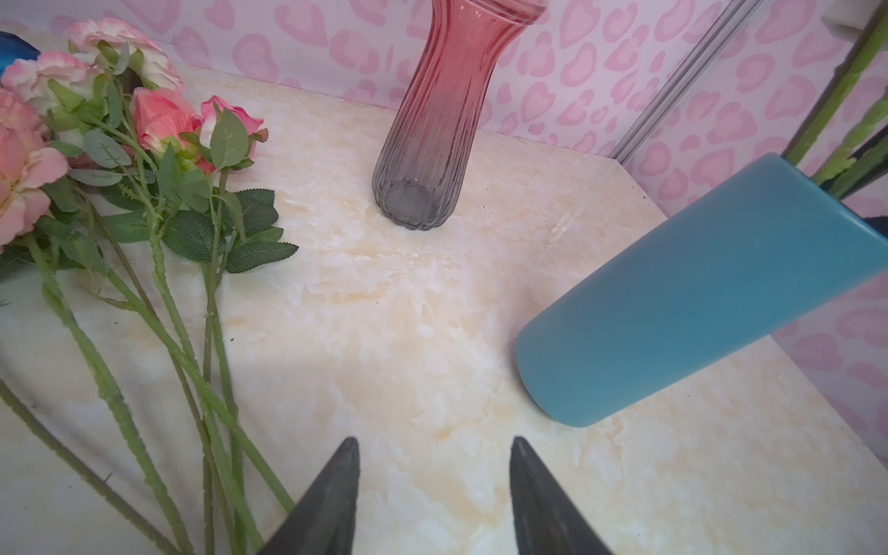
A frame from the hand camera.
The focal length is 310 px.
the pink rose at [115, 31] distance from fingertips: 426 mm.
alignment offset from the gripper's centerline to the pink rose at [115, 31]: 280 mm left and 148 mm up.
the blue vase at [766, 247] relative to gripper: 164 mm right, 32 mm up and 78 mm forward.
